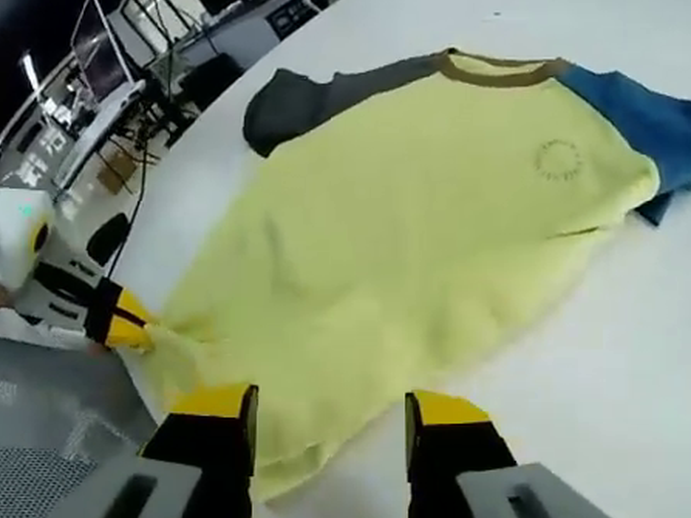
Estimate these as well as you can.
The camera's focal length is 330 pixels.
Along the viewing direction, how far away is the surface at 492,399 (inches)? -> 5.8 in.
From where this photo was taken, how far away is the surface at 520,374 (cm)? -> 14.8 cm.
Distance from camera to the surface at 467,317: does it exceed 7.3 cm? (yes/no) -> Yes.
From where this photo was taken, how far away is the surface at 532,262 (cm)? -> 17.7 cm.
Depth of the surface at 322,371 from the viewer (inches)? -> 7.6 in.
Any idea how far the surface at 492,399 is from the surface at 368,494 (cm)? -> 8.1 cm.
